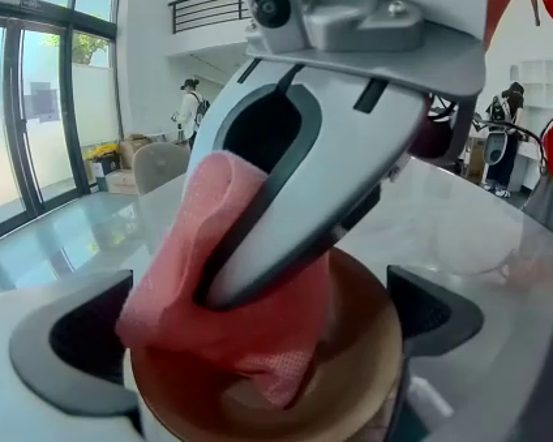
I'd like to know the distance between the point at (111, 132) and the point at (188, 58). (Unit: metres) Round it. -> Around 2.81 metres, point to point.
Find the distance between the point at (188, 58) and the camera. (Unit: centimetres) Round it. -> 345 centimetres from the camera.
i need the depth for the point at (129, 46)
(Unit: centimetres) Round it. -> It's about 190 centimetres away.
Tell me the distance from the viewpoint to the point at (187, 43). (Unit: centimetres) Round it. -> I'd estimate 271 centimetres.
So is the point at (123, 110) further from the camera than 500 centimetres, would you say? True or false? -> False
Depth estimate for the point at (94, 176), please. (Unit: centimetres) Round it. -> About 224 centimetres from the camera.
